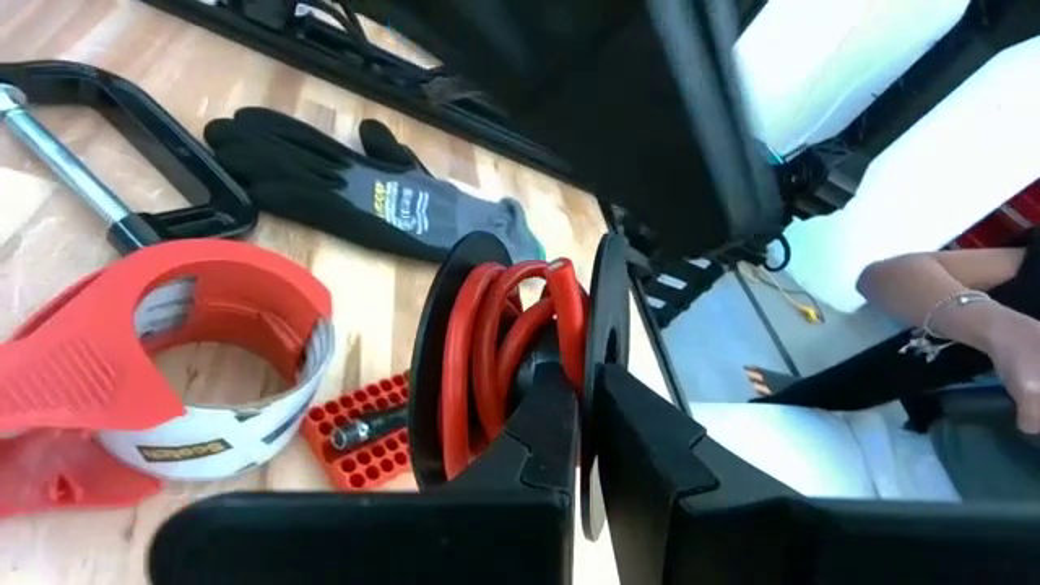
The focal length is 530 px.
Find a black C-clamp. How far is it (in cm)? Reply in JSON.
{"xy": [56, 82], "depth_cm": 29.1}
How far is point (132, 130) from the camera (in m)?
0.306
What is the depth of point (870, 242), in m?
2.946
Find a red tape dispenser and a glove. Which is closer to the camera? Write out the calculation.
Red tape dispenser: at (192, 291), depth ~ 22.3 cm
Glove: at (369, 197), depth ~ 36.3 cm
Comparison: 22.3 < 36.3
Answer: red tape dispenser
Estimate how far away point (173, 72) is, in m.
0.367
